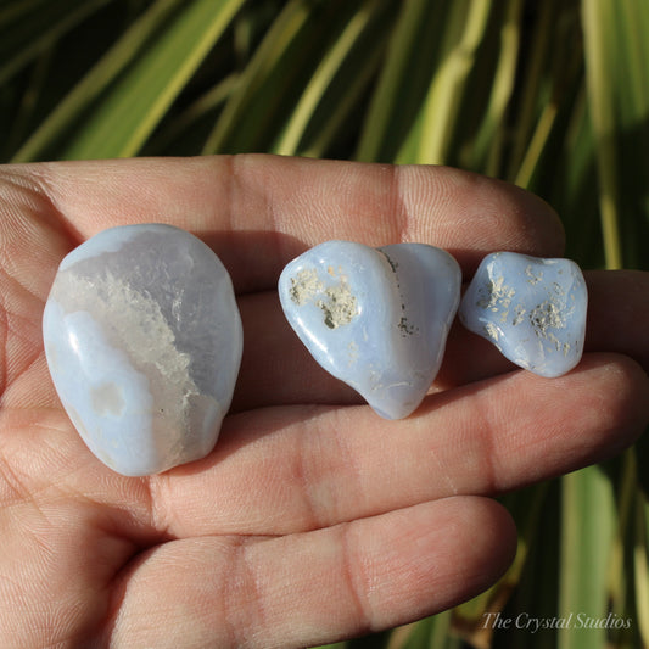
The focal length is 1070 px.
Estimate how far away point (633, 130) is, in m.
0.177
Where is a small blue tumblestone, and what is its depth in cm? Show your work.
Position in the image: (374, 317)
Edges: (301, 256), (437, 368)
Size in pixels = √((437 - 301)² + (368 - 256)²) = 176 px
True size ≈ 2.4 cm
Distance = focal length · true size / size in pixels = 1070 · 2.4 / 176 = 14.6 cm
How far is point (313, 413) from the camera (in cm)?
15.1
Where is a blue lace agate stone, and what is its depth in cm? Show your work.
Position in the image: (143, 346)
Edges: (135, 227), (152, 473)
Size in pixels = √((152 - 135)² + (473 - 227)²) = 247 px
True size ≈ 3.4 cm
Distance = focal length · true size / size in pixels = 1070 · 3.4 / 247 = 14.7 cm
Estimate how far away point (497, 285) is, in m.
0.150
